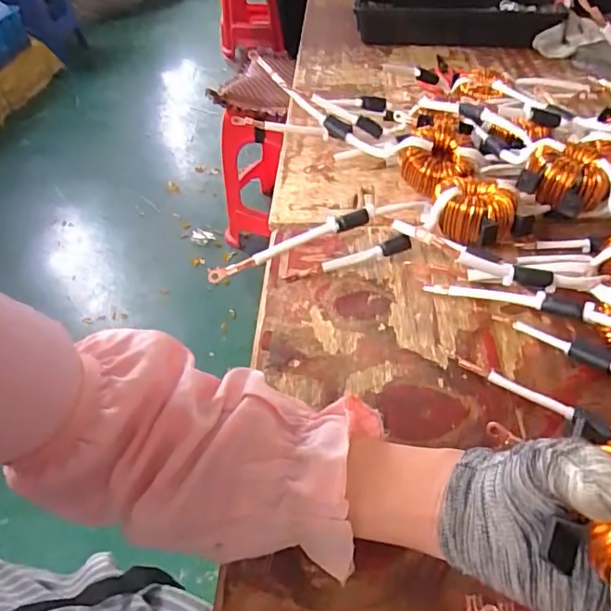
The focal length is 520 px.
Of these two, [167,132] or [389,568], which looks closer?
[389,568]

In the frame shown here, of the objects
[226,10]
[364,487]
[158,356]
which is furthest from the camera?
[226,10]

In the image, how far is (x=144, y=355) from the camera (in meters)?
0.30

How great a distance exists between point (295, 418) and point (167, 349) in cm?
9.2

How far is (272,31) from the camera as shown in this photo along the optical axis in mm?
2267

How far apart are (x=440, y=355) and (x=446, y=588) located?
167mm

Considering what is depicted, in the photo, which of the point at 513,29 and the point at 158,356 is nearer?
the point at 158,356

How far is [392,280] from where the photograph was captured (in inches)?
18.43

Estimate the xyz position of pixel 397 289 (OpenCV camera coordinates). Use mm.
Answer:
(83, -15, 460)

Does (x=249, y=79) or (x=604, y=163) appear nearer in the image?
(x=604, y=163)

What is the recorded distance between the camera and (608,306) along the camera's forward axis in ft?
1.20

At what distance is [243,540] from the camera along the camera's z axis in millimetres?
296

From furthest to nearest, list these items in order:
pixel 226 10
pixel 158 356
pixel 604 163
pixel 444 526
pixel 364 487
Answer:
pixel 226 10, pixel 604 163, pixel 158 356, pixel 364 487, pixel 444 526

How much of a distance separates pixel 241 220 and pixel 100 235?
48.8cm

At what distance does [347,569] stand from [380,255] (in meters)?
0.27

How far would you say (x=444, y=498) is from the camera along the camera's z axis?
0.853 ft

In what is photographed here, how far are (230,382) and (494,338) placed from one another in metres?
0.22

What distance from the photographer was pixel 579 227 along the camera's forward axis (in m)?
0.50

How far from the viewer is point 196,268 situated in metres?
1.55

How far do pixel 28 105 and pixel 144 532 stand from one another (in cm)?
236.0

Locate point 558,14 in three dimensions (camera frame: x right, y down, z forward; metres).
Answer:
(0.407, -0.469, 0.788)

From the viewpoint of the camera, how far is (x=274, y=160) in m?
1.75

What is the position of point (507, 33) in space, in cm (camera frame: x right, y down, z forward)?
(33.7, -45.3, 82.6)
